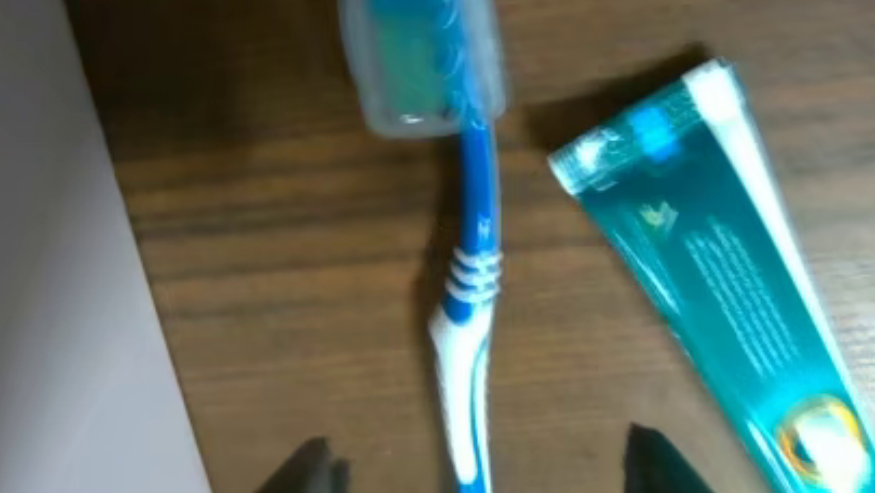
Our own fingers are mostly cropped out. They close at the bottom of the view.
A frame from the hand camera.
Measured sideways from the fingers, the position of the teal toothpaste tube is 37 millimetres right.
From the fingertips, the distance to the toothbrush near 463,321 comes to 52 millimetres.
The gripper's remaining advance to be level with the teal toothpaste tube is 43 millimetres.
